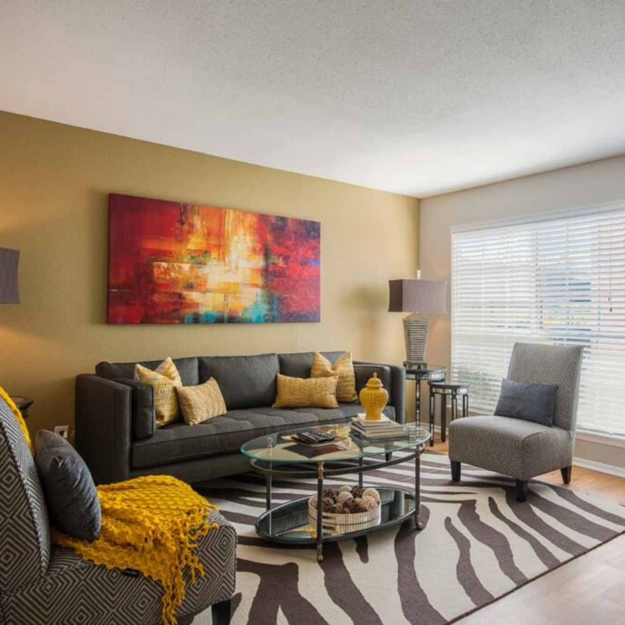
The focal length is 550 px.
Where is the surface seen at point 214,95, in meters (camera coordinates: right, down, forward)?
(-0.58, -1.29, 3.27)

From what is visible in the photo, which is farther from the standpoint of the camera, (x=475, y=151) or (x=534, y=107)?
(x=475, y=151)

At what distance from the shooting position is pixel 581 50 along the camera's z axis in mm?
2666

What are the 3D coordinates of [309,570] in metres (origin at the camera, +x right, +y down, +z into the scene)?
(-0.02, 1.20, 2.55)

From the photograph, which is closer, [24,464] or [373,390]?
[24,464]

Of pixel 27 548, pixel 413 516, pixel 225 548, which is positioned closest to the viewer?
pixel 27 548

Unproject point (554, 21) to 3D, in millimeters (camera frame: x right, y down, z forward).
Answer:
(1058, -1274, 2414)

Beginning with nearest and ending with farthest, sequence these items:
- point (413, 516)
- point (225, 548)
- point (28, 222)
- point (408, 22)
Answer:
point (225, 548)
point (408, 22)
point (413, 516)
point (28, 222)

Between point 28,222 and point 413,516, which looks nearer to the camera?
point 413,516

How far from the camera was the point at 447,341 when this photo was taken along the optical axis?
18.9 ft

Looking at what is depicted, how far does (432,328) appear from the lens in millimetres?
5922

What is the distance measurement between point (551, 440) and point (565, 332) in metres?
1.40

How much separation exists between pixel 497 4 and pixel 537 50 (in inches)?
19.7

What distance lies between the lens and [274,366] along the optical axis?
14.9 ft

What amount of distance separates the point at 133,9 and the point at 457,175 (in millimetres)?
3395

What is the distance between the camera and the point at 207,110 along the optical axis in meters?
3.52

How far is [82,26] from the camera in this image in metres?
2.51

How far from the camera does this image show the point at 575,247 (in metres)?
4.63

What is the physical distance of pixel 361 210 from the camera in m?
5.54

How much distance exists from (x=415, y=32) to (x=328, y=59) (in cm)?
47

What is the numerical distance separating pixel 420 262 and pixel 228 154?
2575 millimetres

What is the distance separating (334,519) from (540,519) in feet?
4.31

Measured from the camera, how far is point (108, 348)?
4023mm
